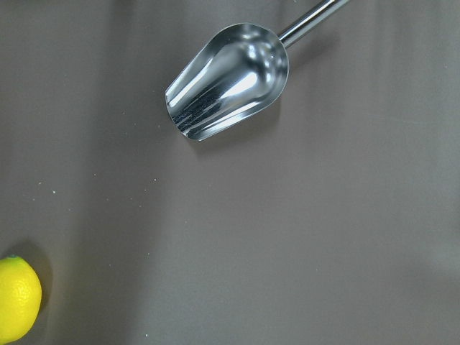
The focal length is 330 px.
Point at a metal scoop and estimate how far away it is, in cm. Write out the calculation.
Pixel: (230, 80)
Endpoints: (226, 28), (285, 86)
Span in pixels = √((285 - 226)² + (86 - 28)²) = 83 px
True span ≈ 9.0 cm
Depth = focal length · true span / span in pixels = 330 · 9.0 / 83 = 35.8 cm
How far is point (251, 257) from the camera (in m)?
0.393
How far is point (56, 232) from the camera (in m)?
0.386
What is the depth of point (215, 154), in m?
0.396
